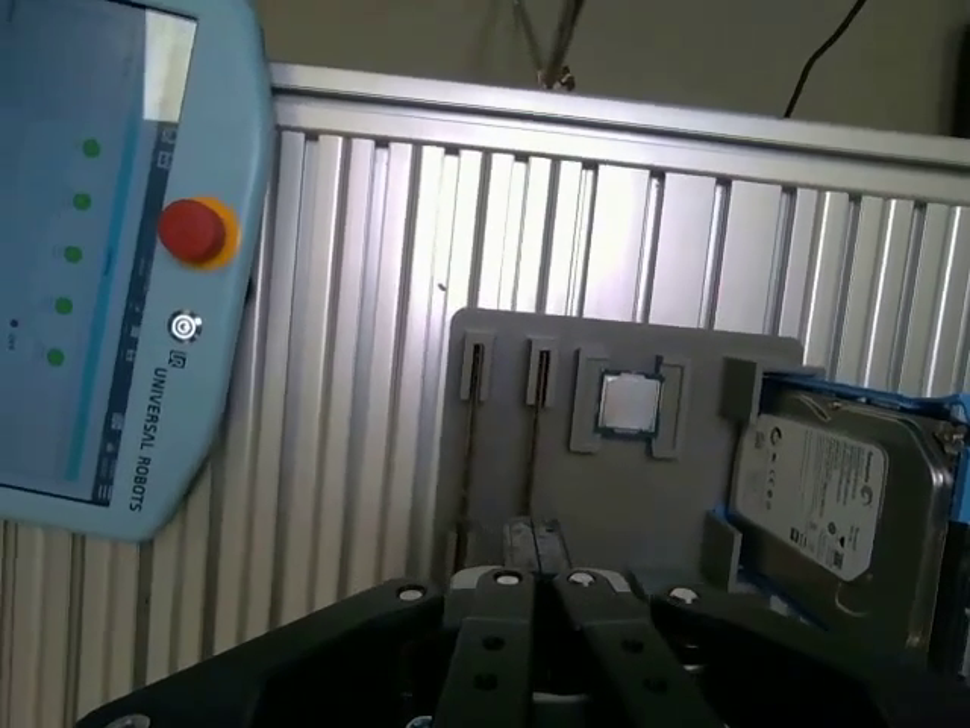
Planning a pinch grasp on the small square silver chip at pixel (x=628, y=404): how wide is it? approx. 1.3 inches
Length of the straight line joining the small square silver chip at pixel (x=628, y=404) and the ram at pixel (x=534, y=454)? approx. 2.4 inches
